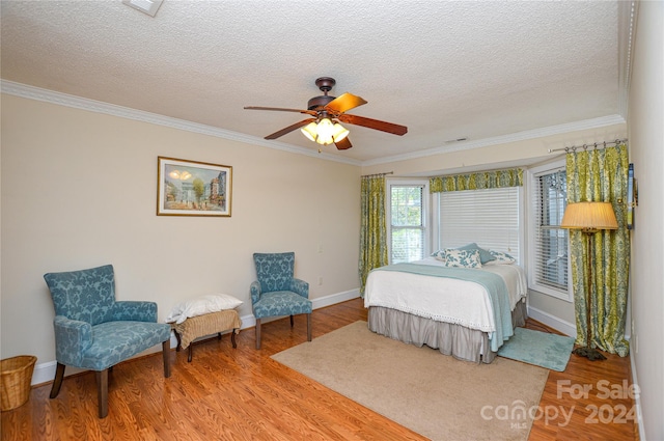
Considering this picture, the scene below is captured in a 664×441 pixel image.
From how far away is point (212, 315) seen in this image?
329 centimetres

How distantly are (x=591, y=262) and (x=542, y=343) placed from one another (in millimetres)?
1023

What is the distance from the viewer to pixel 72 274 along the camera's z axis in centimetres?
263

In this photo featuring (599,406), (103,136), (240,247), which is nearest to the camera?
(599,406)

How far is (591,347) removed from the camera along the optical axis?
3.22 metres

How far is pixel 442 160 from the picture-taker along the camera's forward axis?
4703mm

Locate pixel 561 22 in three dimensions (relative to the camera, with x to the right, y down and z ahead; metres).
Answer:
(1.33, -1.15, 1.80)

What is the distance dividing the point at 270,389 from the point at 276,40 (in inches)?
104

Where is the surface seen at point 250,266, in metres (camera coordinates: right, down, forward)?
(-1.09, 0.61, 4.16)

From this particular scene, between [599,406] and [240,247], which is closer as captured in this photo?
[599,406]

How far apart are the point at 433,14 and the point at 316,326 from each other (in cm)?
363

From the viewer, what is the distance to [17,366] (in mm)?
2490

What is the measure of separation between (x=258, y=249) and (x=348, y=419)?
8.31 feet

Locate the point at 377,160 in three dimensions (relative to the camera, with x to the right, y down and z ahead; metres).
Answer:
(0.81, -1.08, 5.59)

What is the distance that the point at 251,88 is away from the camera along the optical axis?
2686 millimetres

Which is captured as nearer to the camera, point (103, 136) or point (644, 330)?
point (644, 330)

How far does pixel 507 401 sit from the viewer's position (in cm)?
239

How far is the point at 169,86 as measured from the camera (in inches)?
105

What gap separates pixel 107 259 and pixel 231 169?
5.43 feet

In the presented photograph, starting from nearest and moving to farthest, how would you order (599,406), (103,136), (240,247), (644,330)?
(644,330), (599,406), (103,136), (240,247)

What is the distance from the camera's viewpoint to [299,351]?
11.0ft

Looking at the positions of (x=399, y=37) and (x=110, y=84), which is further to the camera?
(x=110, y=84)

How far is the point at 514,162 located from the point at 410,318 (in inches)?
96.4
